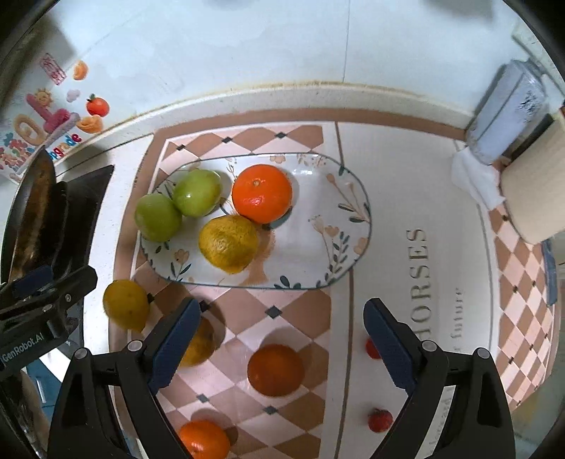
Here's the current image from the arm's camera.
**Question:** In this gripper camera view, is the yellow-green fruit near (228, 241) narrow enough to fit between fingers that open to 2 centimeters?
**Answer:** No

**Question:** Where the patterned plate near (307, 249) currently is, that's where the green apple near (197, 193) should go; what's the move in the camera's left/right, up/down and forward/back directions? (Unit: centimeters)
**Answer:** 11.7 centimeters right, 6.0 centimeters down and 1.4 centimeters forward

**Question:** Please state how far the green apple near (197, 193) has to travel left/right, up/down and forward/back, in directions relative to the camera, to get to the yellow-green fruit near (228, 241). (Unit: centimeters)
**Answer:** 4.4 centimeters right, 5.1 centimeters down and 3.2 centimeters back

